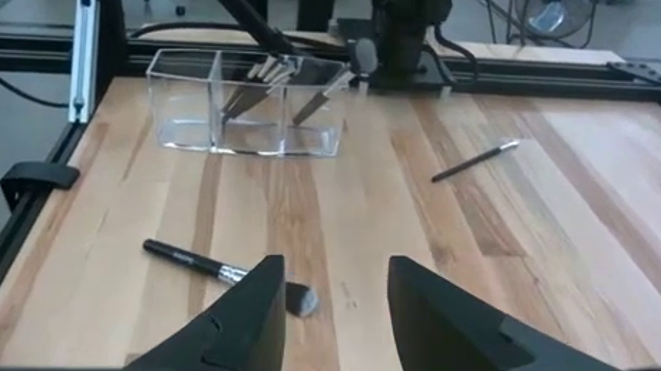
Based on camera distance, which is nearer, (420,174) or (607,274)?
(607,274)

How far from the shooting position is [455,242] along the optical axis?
1.298 ft

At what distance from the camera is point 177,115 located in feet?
1.41

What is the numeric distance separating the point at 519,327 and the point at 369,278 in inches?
11.15

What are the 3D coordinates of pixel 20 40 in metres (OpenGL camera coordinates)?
(-0.385, 0.181, -0.549)

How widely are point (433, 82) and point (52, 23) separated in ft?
9.10

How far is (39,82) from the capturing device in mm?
536

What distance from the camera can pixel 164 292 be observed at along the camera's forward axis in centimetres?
31.5

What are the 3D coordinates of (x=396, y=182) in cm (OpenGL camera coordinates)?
(6.2, 0.3, -44.9)

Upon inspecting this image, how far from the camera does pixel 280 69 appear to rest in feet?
1.35

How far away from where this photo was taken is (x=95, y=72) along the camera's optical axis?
1.579ft

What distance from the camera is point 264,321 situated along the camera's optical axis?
0.07 meters

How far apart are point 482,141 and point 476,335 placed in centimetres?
48.8

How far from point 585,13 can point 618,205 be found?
10.442 ft

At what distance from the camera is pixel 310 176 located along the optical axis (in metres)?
0.44

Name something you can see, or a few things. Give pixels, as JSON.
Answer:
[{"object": "clear tray", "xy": [248, 121]}]

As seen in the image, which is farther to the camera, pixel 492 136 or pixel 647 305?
pixel 492 136

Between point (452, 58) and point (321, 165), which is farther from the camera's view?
point (452, 58)
